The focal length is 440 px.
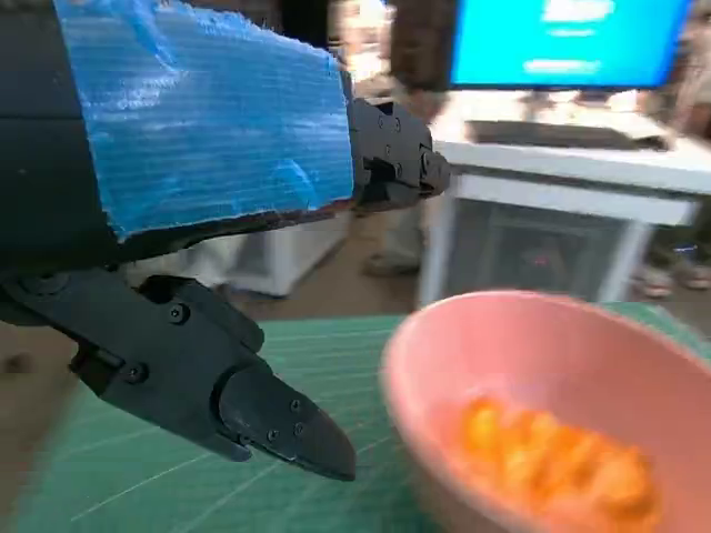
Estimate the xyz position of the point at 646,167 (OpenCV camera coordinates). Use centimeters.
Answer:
(61.2, -21.5, 90.5)

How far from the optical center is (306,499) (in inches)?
10.53

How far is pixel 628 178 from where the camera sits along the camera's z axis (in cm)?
92.3

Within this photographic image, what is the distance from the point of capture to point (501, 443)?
256 mm

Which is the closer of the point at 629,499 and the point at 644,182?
the point at 629,499

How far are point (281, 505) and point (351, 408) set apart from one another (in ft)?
0.31

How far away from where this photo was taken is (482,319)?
31.0 cm

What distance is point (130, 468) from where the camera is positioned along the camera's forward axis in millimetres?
278

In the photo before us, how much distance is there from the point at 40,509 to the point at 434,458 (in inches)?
9.21

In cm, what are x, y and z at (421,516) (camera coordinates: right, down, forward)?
(4.1, 15.0, 26.1)

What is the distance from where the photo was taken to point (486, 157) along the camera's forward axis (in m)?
0.98

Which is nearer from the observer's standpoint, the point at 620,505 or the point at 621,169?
the point at 620,505

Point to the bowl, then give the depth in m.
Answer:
[467, 355], 0.303 m

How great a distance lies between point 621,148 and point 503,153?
0.993ft

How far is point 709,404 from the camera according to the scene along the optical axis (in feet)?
0.80

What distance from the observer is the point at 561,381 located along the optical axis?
308mm

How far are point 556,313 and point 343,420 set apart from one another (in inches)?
6.87
